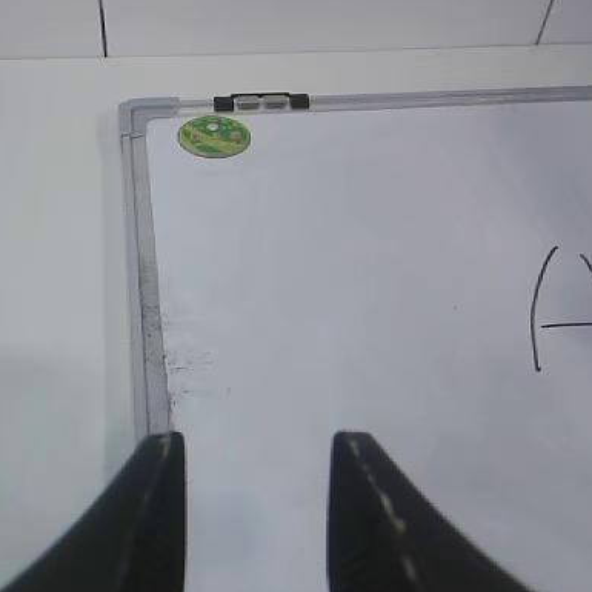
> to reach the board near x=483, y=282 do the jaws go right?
Yes.
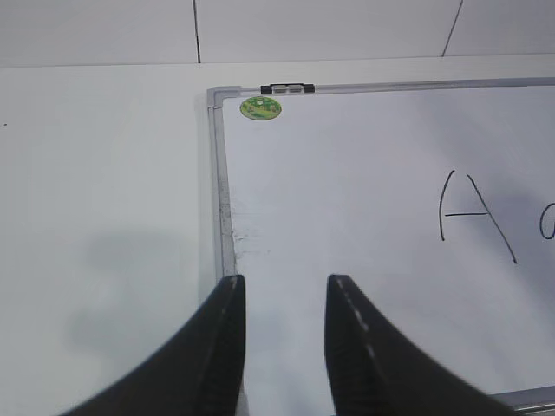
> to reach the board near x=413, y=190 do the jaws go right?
Yes.
